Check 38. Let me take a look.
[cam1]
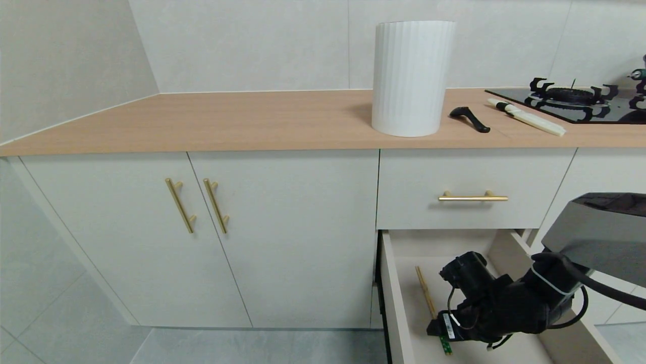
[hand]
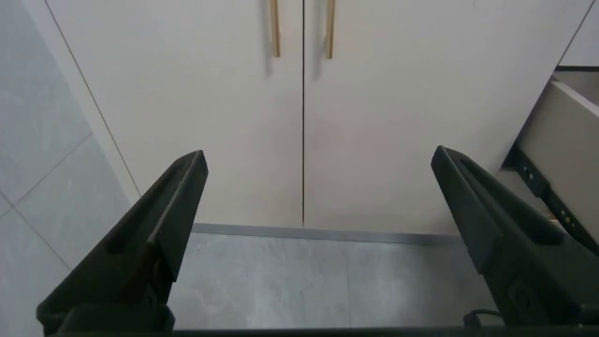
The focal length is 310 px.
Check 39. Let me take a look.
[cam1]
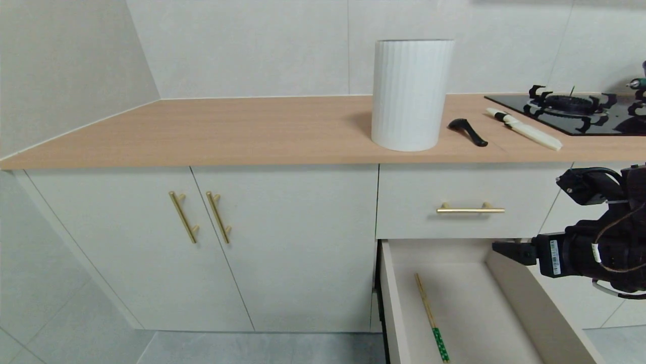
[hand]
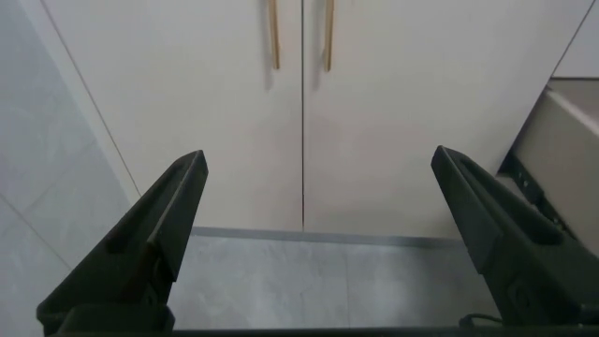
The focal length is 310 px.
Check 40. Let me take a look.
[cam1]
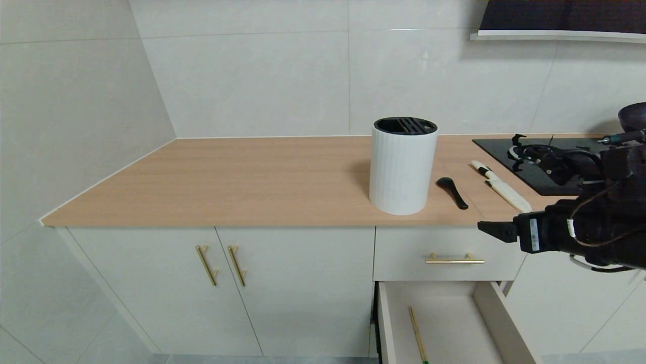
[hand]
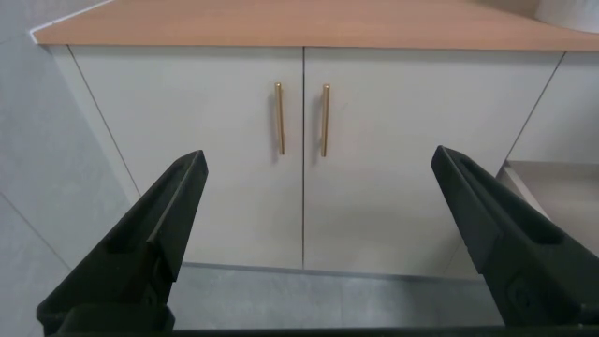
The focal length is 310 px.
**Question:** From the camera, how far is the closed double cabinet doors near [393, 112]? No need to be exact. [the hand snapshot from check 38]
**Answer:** About 0.53 m

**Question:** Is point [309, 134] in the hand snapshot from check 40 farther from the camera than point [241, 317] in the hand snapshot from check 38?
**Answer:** Nope

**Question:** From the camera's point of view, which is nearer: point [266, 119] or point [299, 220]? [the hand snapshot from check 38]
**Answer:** Point [266, 119]

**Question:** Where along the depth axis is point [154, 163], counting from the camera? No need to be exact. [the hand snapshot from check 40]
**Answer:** About 0.65 m

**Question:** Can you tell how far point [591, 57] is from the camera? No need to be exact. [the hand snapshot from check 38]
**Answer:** About 0.45 m

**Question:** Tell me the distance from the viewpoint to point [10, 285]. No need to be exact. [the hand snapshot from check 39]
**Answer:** About 0.47 m

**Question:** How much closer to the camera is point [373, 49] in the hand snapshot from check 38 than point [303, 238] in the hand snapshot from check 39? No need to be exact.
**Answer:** 0.39 m

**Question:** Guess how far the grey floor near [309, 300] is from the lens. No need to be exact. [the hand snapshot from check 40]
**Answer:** About 0.92 m

